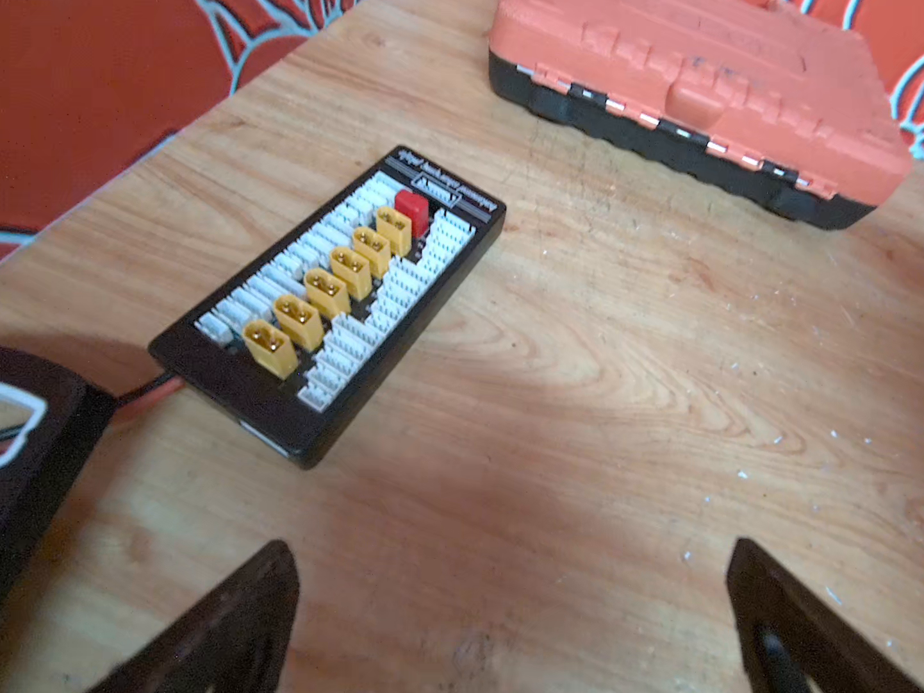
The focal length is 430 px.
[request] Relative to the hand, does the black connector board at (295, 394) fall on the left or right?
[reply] Left
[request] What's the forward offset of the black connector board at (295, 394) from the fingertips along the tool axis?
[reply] About 0.062 m
